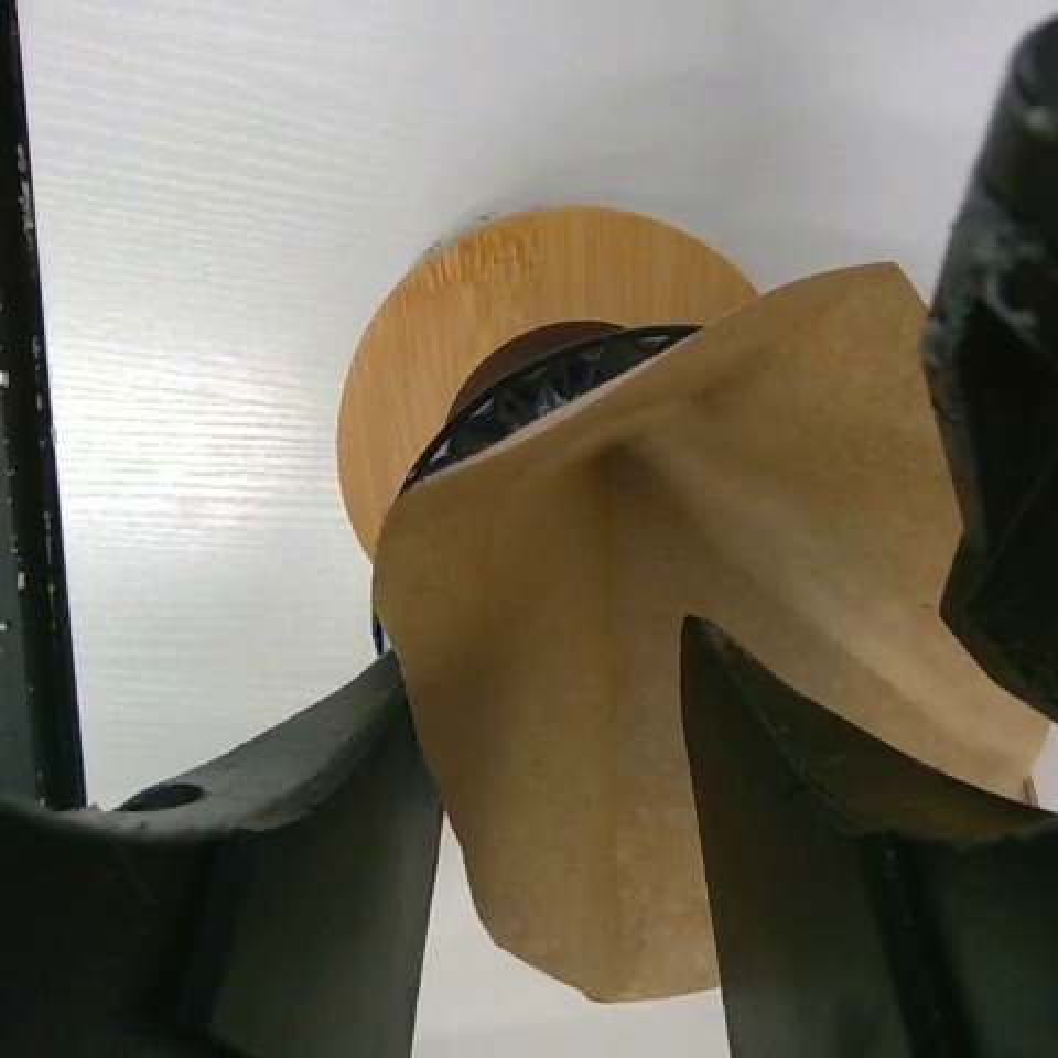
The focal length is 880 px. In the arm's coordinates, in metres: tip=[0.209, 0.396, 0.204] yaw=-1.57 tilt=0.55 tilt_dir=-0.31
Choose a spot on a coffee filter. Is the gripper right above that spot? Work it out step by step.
Coffee filter: at (741, 571)
Going straight down, the gripper lands at: (560, 626)
Offset right in the image ≈ 0.036 m
Offset up in the image ≈ 0.002 m
Image right, in the arm's axes = (cos(yaw), sin(yaw)) = (cos(-1.57), sin(-1.57)) = (0.001, -1.000)
Image up, in the arm's axes = (-sin(yaw), cos(yaw)) = (1.000, 0.001)
Move = offset right × image right + offset up × image up = 0.036 × (0.001, -1.000) + 0.002 × (1.000, 0.001) = (0.002, -0.036) m
Goal = tip + move = (0.209, 0.396) + (0.002, -0.036) = (0.211, 0.360) m
Distance to move = √(0.002² + (-0.036)²) = 0.036 m
Lined up (within 0.02 m)? 0.036 ≥ 0.02, so no
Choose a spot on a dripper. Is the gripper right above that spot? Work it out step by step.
Dripper: at (545, 384)
Going straight down, the gripper lands at: (560, 626)
Offset right in the image ≈ -0.002 m
Offset up in the image ≈ 0.041 m
Image right, in the arm's axes = (cos(yaw), sin(yaw)) = (cos(-1.57), sin(-1.57)) = (0.001, -1.000)
Image up, in the arm's axes = (-sin(yaw), cos(yaw)) = (1.000, 0.001)
Move = offset right × image right + offset up × image up = -0.002 × (0.001, -1.000) + 0.041 × (1.000, 0.001) = (0.041, 0.002) m
Goal = tip + move = (0.209, 0.396) + (0.041, 0.002) = (0.250, 0.398) m
Distance to move = √(0.041² + 0.002²) = 0.041 m
Lined up (within 0.02 m)? 0.041 ≥ 0.02, so no
